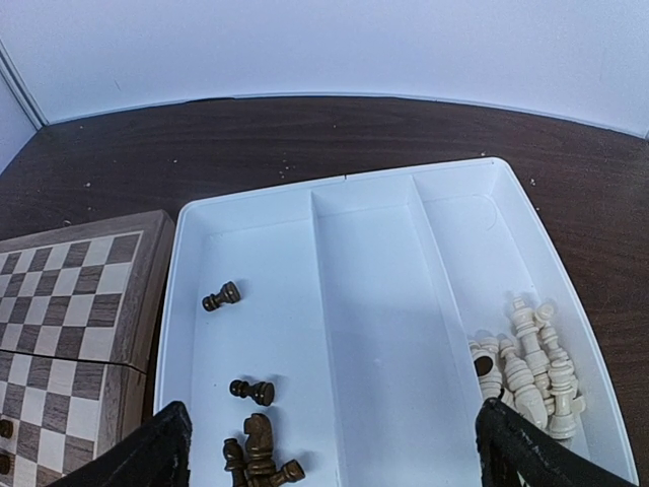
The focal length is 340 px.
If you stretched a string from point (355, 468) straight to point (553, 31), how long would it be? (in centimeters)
47.4 cm.
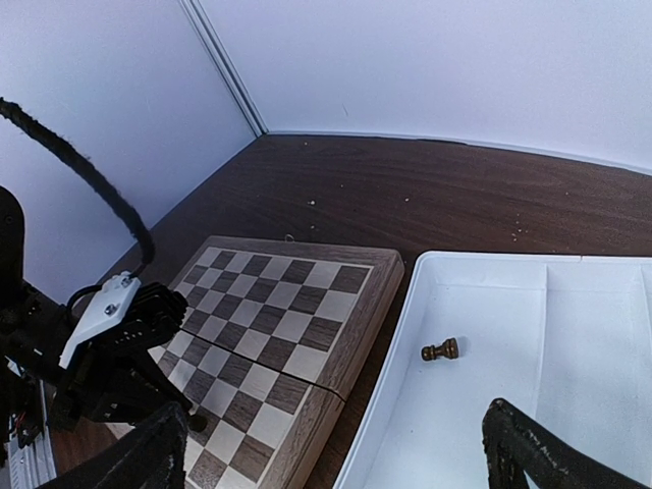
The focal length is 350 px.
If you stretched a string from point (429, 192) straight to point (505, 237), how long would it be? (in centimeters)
12.1 cm.
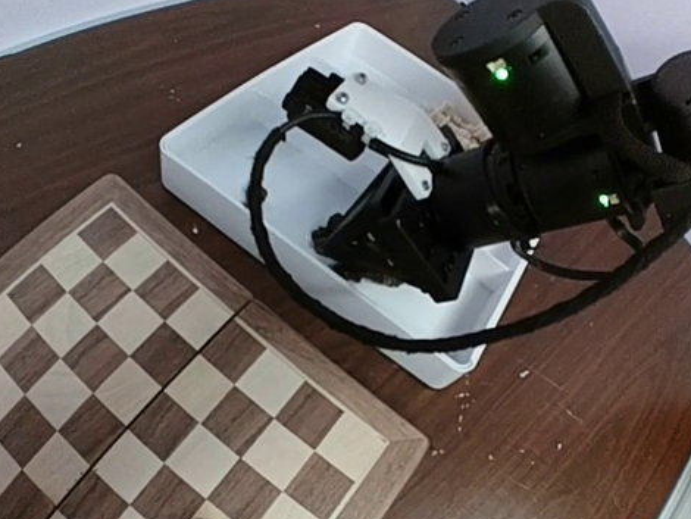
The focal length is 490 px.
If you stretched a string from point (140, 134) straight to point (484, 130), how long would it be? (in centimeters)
31.9 cm.
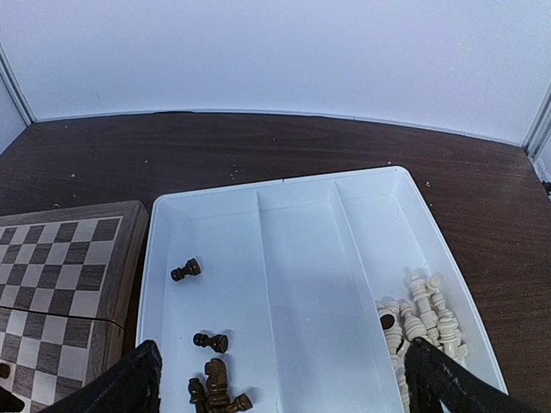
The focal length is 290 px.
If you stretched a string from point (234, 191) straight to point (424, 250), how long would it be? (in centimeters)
20.0 cm.
